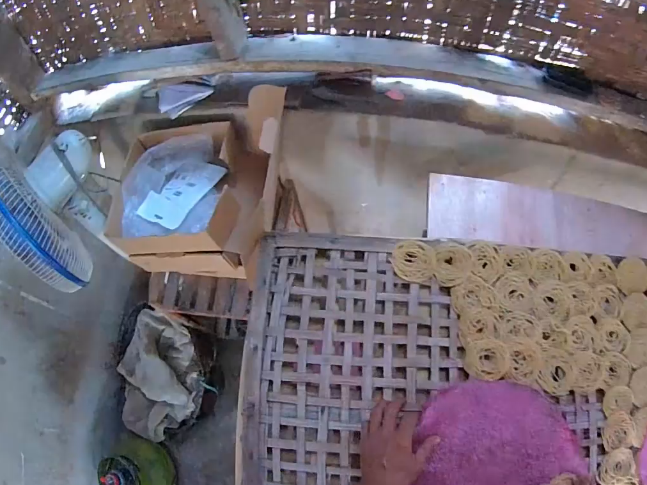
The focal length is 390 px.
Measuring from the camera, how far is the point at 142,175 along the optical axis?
0.789 meters

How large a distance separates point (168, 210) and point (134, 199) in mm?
85

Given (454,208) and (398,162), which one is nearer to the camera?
(454,208)

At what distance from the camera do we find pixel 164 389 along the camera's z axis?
1.141 metres

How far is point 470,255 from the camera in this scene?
61.9 centimetres

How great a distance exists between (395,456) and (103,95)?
102.1 cm

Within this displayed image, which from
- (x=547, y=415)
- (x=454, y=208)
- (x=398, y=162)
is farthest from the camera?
(x=398, y=162)

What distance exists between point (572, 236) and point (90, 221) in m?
0.975

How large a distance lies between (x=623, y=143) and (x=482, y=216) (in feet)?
1.349

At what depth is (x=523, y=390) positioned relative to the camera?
52.0cm

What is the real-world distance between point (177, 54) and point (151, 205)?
0.315 m

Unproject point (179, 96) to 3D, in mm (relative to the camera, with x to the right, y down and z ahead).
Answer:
(-331, -316, 782)

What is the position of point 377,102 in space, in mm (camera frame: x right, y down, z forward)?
(96, -280, 748)

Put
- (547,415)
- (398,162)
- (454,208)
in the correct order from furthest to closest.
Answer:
(398,162)
(454,208)
(547,415)

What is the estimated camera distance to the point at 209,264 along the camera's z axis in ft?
2.703

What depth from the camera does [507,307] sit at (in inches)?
23.17

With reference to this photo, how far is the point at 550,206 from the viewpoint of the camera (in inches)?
27.14

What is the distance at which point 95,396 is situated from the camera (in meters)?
1.116

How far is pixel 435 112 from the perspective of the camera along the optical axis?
72.7 centimetres

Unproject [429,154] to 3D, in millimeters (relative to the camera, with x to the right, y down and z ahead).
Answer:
(221, -194, 814)

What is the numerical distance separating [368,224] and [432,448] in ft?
2.452

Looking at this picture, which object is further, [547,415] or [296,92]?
[296,92]
